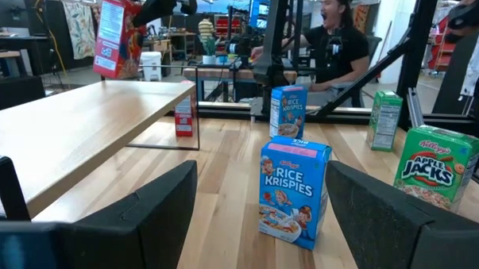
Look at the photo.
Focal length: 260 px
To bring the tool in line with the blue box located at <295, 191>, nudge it right.
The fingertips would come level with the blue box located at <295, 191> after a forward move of 0.15 m.
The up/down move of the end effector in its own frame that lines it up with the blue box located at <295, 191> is 0.11 m down.
